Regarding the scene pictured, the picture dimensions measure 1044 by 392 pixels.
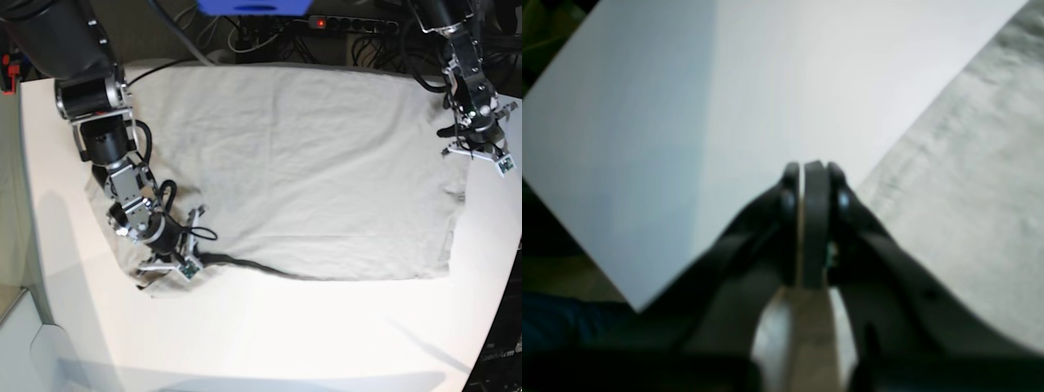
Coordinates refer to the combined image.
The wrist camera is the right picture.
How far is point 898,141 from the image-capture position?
0.12 metres

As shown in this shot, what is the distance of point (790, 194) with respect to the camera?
94 mm

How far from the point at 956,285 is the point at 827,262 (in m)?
0.05

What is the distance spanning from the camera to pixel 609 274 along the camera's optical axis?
15.6cm

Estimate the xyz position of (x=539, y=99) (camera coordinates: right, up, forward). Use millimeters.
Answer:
(-147, 58, 190)

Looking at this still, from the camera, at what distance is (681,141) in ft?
0.51

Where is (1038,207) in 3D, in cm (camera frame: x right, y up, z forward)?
(9.5, -0.5, 10.2)

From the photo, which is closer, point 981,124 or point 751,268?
point 751,268

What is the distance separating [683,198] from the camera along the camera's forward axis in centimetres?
14.9

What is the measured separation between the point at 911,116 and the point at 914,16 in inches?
1.88

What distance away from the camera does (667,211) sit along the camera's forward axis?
0.15m

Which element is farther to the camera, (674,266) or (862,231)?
(674,266)

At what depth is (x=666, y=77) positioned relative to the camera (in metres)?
0.16

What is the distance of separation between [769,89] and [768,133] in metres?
0.02

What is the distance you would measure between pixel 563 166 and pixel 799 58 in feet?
0.47

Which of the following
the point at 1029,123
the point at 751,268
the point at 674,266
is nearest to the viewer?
the point at 751,268

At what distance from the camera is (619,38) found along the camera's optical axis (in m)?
0.18
